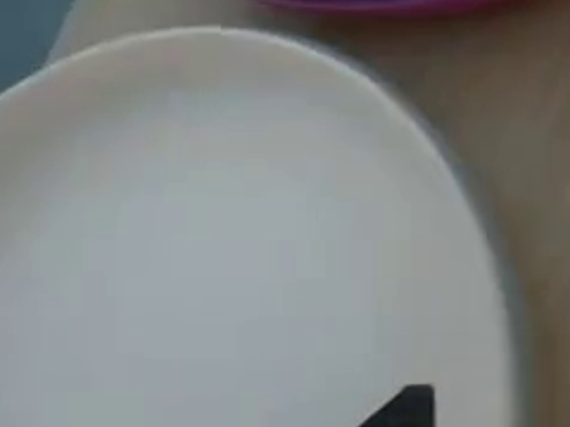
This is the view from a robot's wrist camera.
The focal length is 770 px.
For the log: distance between point (117,345) and point (314,245) in m? Tell me briefly.
Answer:
Straight line: 0.064 m.
From where this photo was taken, how far away is point (504,169) in m? Tell me briefly.
Answer:
Around 0.209 m.
Point (464,345) is how far from the camera in m? Tell me briefly.
Answer:
Estimated at 0.169 m.
is point (561,354) closer than 0.08 m to the camera
Answer:
no
How much distance separates the camera from point (540,243) in m? Answer in a sentence.
Answer:
It's 0.198 m away.
